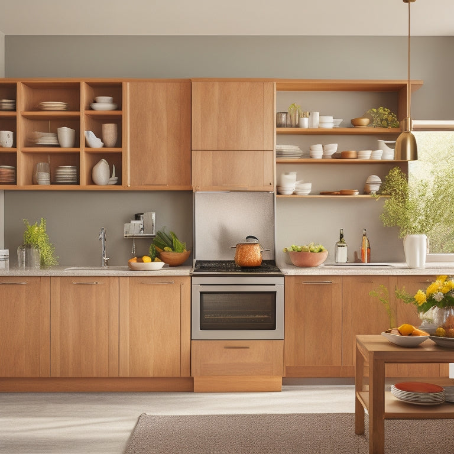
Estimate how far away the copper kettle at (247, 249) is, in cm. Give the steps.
Edge pixels: (235, 250), (269, 250)
Real span ≈ 26.5 cm
Span in pixels = 269 − 235 = 34 px
Focal length ≈ 520 px
Distance = focal length × real span ÷ span in pixels = 520 × 26.5 ÷ 34 = 405.3 cm
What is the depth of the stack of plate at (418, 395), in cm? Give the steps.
Edge pixels: (391, 391), (445, 394)
Real span ≈ 27.0 cm
Span in pixels = √((445 − 391)² + (394 − 391)²) = 54 px
Distance = focal length × real span ÷ span in pixels = 520 × 27.0 ÷ 54 = 260.0 cm
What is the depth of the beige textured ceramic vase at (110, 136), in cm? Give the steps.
Edge pixels: (109, 123), (109, 147)
Real span ≈ 20.0 cm
Span in pixels = 147 − 123 = 24 px
Distance = focal length × real span ÷ span in pixels = 520 × 20.0 ÷ 24 = 433.3 cm
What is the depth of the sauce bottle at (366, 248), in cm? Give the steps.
Edge pixels: (365, 229), (365, 263)
Real span ≈ 29.1 cm
Span in pixels = 263 − 229 = 34 px
Distance = focal length × real span ÷ span in pixels = 520 × 29.1 ÷ 34 = 445.1 cm
